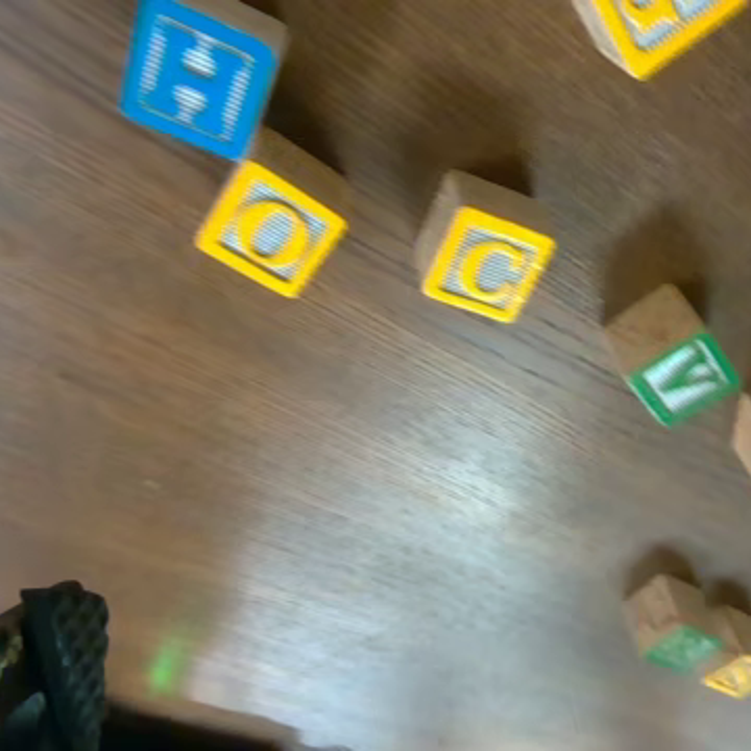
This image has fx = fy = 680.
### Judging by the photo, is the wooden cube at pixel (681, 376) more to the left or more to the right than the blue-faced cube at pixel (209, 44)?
Right

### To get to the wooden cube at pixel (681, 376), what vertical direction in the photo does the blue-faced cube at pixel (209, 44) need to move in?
Down

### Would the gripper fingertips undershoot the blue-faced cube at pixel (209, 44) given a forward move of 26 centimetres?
No

